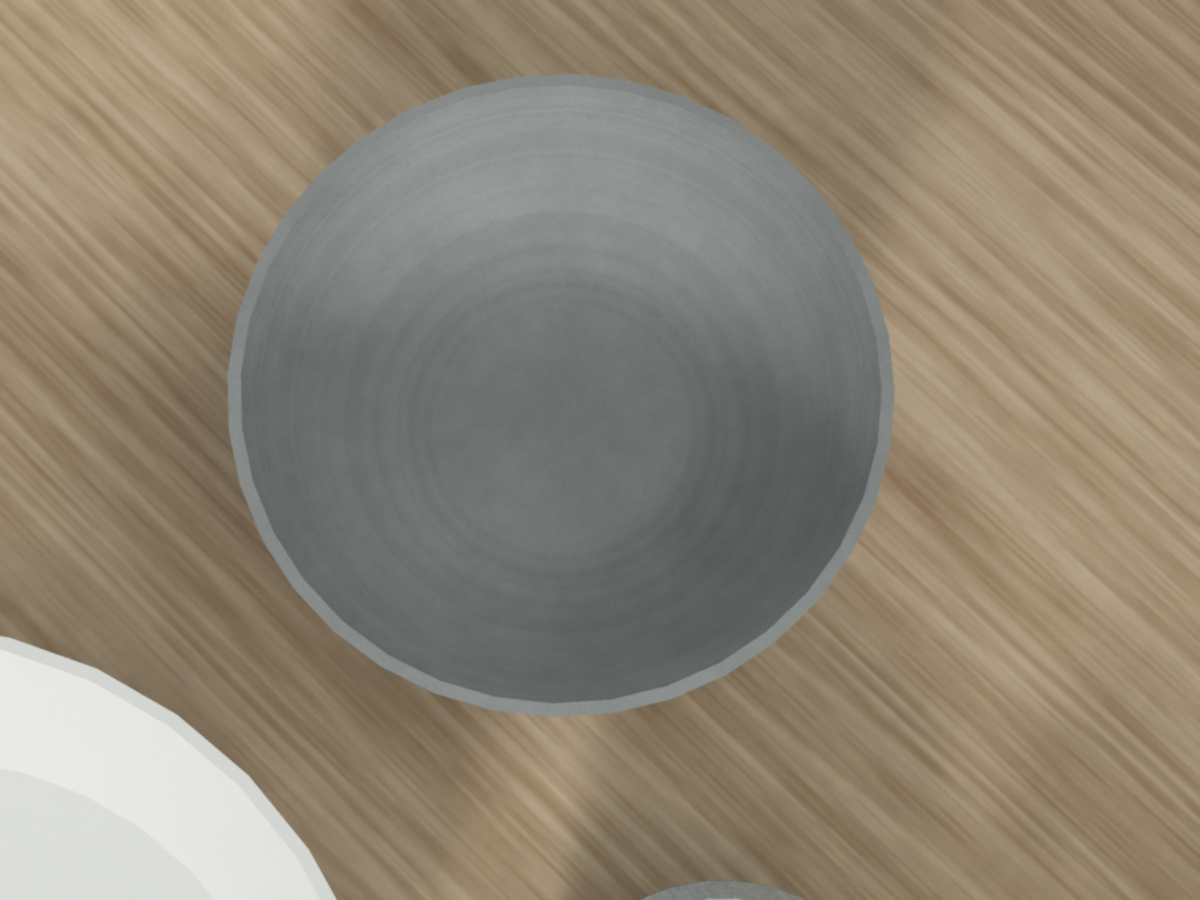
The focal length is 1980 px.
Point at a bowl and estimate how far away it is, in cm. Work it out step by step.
Pixel: (560, 395)
Endpoints: (228, 416), (892, 374)
Size in the image = √((892 − 228)² + (416 − 374)²) = 665 px
True size ≈ 15.3 cm
Depth = focal length × true size / size in the image = 1980 × 15.3 / 665 = 45.6 cm
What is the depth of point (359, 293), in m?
0.486
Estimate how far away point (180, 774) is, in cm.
44.4
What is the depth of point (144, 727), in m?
0.439
